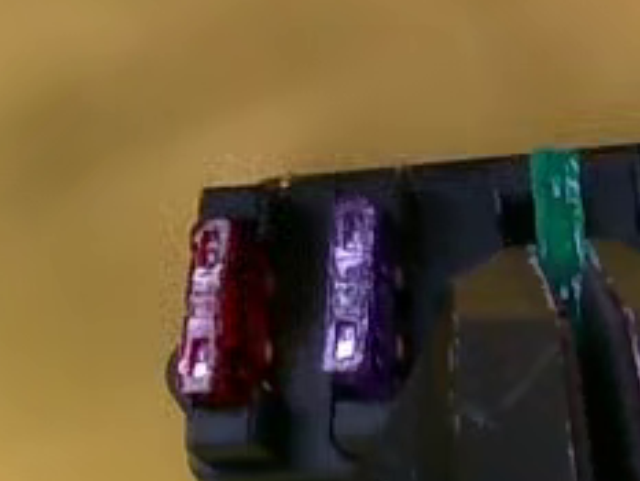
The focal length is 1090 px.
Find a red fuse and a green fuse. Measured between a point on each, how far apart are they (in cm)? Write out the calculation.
Red fuse: at (226, 342), depth: about 12.1 cm
Green fuse: at (556, 171), depth: about 11.4 cm
Offset across the image: about 4.1 cm
Depth offset = 12.1 - 11.4 = 0.7 cm
Total distance = sqrt(offset across the image^2 + depth offset^2) = sqrt(4.1^2 + 0.7^2) = 4.2 cm
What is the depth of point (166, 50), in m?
0.166
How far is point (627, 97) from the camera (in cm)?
14.7
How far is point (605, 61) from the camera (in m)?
0.149
